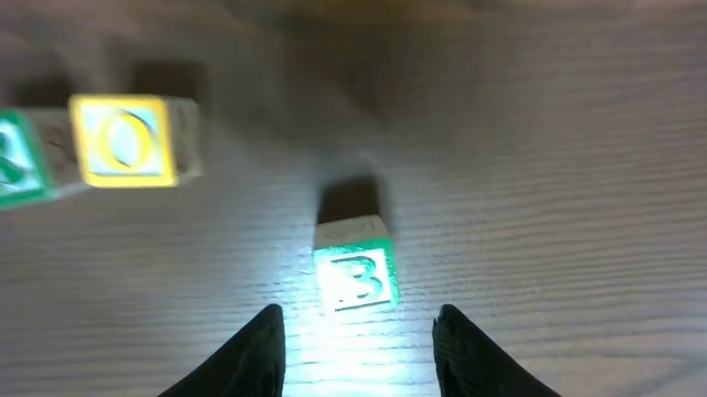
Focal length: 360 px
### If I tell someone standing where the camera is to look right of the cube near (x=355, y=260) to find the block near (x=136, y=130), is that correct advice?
No.

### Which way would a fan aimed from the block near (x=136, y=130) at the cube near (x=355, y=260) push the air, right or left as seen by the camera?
Right.

